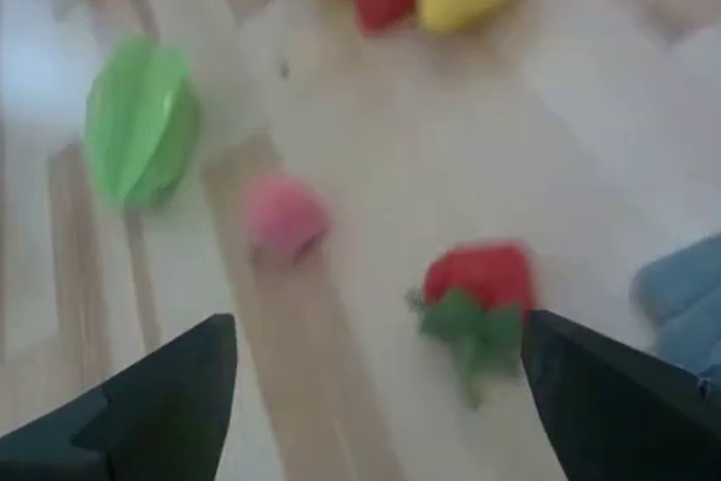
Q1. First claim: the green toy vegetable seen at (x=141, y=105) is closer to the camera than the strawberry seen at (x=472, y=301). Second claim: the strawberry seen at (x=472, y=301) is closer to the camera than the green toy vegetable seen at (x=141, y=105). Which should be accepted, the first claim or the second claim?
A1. The second claim

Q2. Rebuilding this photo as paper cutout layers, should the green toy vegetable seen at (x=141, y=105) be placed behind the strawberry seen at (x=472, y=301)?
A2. Yes

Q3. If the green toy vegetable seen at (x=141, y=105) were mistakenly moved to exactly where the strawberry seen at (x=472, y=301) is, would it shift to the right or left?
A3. Right

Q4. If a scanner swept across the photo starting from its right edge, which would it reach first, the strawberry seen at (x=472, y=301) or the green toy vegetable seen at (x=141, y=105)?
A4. The strawberry

